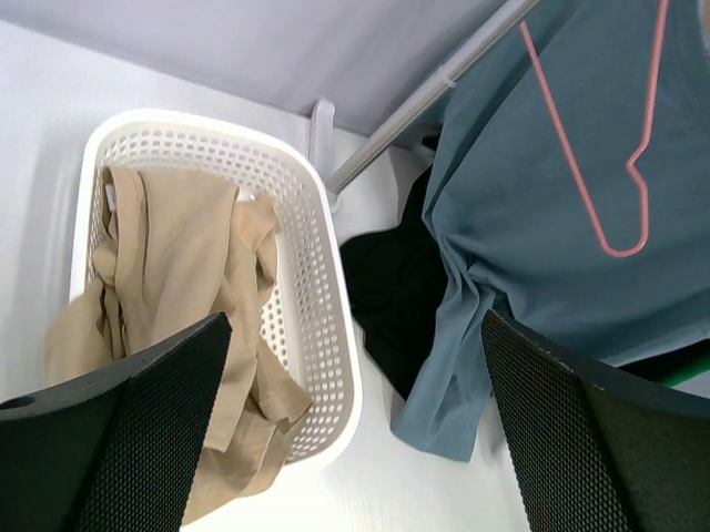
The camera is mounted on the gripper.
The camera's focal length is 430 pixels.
| depth reading for the surface at (375, 436) | 0.503 m |
| the surface at (254, 101) z-depth | 0.641 m |
| camera range gap the surface at (308, 374) over the surface at (531, 337) | 0.357 m |
| 3D distance between the surface at (465, 392) and the surface at (375, 436) | 0.122 m |
| range to the surface at (117, 218) | 0.389 m |
| range to the surface at (668, 34) | 0.419 m |
